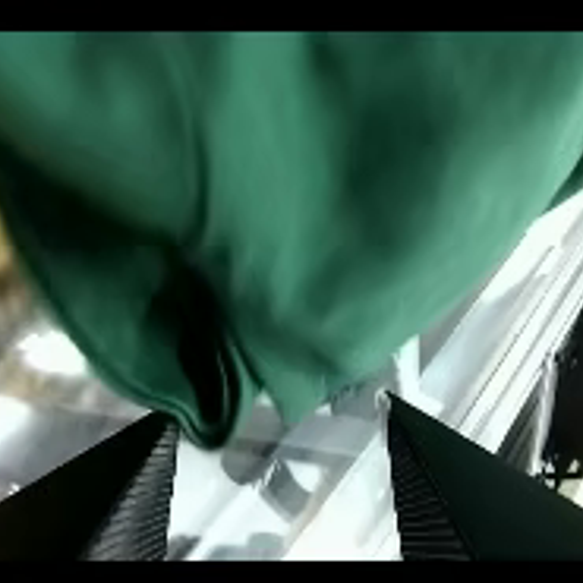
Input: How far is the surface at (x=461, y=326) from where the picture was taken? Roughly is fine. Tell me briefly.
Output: About 37 cm.
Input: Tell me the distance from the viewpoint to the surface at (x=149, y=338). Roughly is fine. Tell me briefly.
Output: The surface at (x=149, y=338) sits about 17 cm away.
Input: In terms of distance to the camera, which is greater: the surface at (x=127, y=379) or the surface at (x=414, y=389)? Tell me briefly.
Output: The surface at (x=414, y=389), by depth.
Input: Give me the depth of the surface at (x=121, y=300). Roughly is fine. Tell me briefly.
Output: 16 cm or so.
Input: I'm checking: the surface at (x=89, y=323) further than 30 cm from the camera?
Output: Nope.
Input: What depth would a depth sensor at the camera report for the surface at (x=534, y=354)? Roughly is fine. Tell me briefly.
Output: Its depth is about 47 cm.
